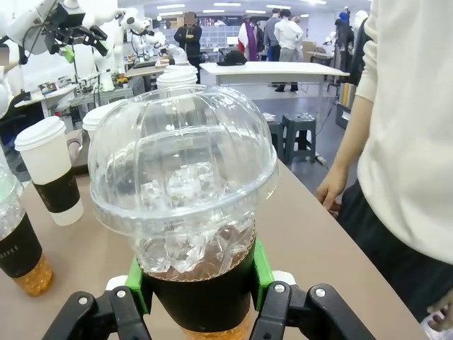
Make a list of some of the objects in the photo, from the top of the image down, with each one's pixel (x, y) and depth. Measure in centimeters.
- black cap: [235, 57], 193.4 cm
- white table: [251, 71], 177.0 cm
- white table: [47, 100], 189.0 cm
- white paper coffee cup: [92, 119], 31.6 cm
- dark gray plastic stool: [296, 126], 220.9 cm
- dark gray plastic stool: [276, 128], 220.6 cm
- white paper coffee cup: [42, 146], 29.1 cm

